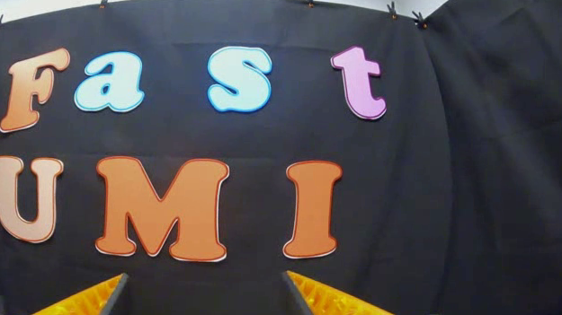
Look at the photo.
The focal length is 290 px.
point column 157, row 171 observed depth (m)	0.706
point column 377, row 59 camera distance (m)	0.912
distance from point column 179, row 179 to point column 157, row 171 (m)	0.062
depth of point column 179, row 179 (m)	0.713
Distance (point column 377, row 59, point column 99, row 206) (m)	1.000
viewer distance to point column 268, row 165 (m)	0.767
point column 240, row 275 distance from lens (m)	0.719
